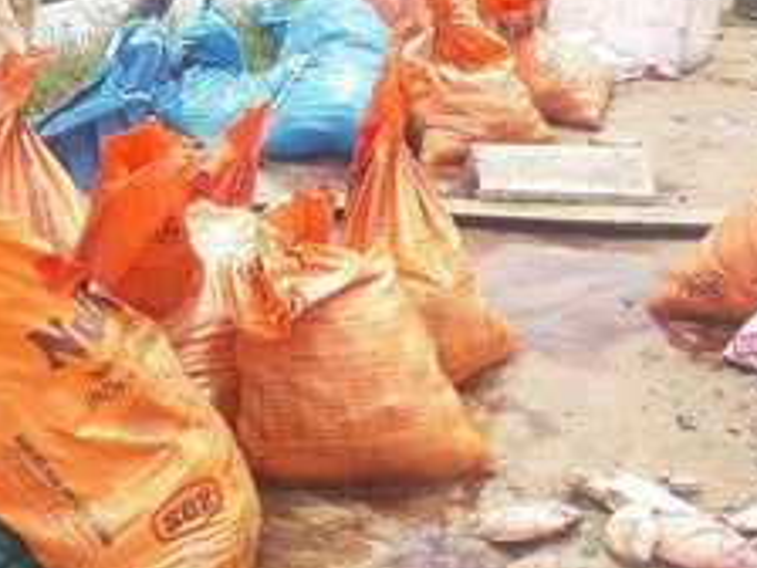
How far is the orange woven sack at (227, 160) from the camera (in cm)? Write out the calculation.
Edges: (248, 105), (228, 207)
Physical size ≈ 27.3 cm
Apparent size = sqrt((248 - 228)^2 + (207 - 105)^2) = 104 px
Focal length ≈ 1280 px
Depth = focal length * physical size / apparent size = 1280 * 27.3 / 104 = 336.0 cm
